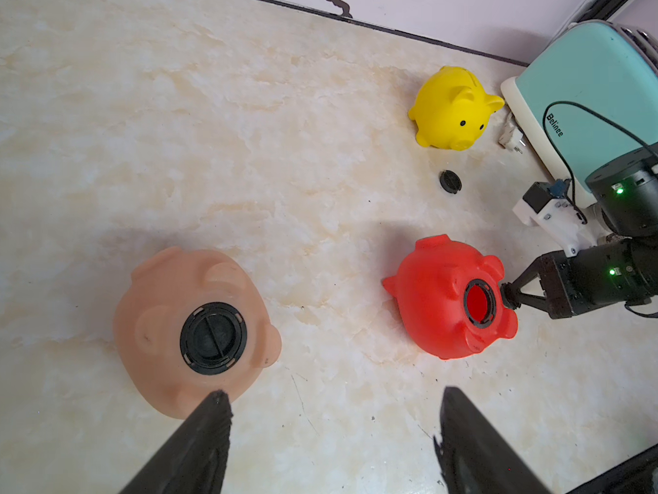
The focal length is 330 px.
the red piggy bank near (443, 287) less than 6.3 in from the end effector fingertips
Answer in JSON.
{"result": false}
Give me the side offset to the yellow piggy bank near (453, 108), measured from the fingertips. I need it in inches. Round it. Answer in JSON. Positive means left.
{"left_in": -7}
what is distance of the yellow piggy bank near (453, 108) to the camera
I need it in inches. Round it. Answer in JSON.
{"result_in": 18}
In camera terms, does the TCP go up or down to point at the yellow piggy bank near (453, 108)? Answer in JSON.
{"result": "up"}
